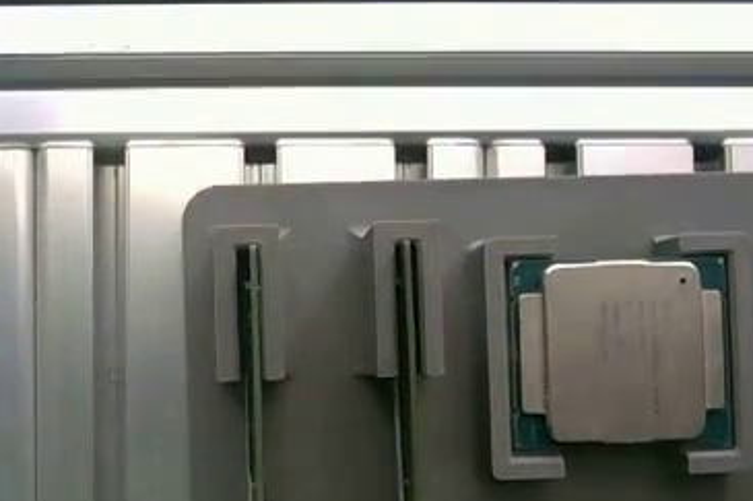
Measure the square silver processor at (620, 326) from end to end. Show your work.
Physical size ≈ 4.3 cm
Endpoints: (618, 263), (625, 443)
Size in the image = sqrt((625 - 618)^2 + (443 - 263)^2) = 180 px
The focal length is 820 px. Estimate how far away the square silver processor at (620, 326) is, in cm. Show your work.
Depth = focal length * physical size / size in the image = 820 * 4.3 / 180 = 19.6 cm
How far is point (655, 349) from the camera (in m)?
0.192
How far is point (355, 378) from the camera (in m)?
0.205
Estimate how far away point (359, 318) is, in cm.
20.6
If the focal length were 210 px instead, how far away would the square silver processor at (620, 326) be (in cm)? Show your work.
Depth = focal length * physical size / size in the image = 210 * 4.3 / 180 = 5.0 cm
